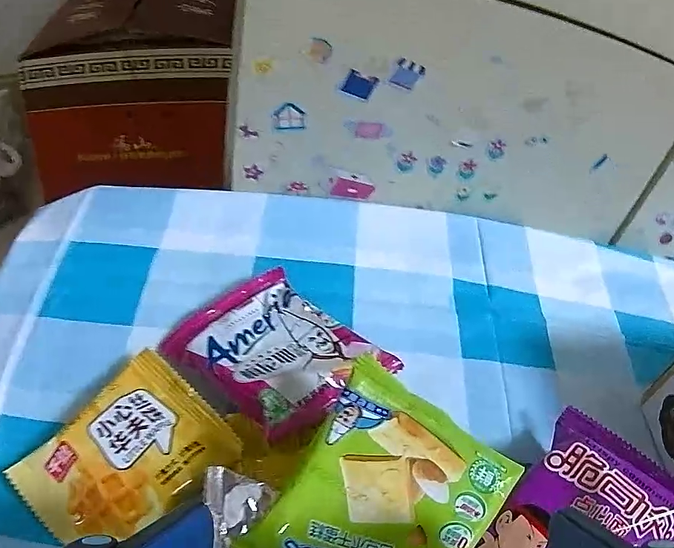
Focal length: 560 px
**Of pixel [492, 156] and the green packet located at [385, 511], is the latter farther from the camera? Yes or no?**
No.

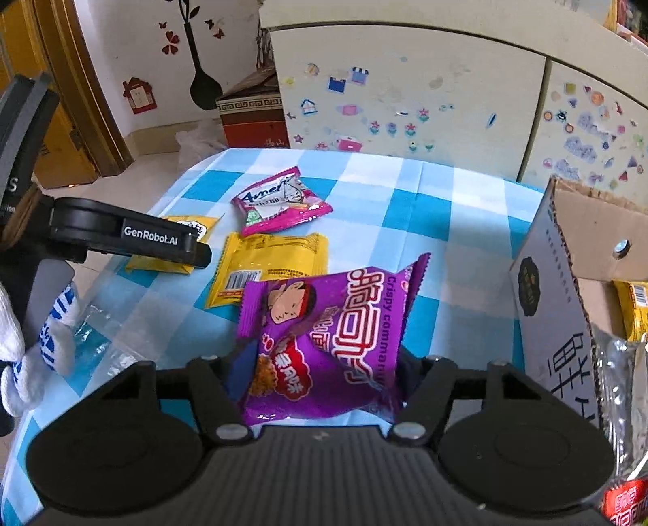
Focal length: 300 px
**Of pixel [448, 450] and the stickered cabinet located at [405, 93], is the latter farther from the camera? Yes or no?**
Yes.

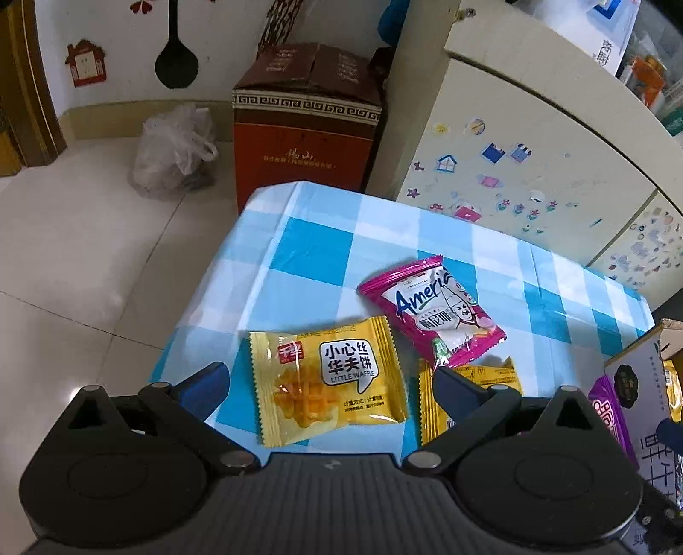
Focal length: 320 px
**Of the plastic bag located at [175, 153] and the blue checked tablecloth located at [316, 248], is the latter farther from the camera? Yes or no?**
No.

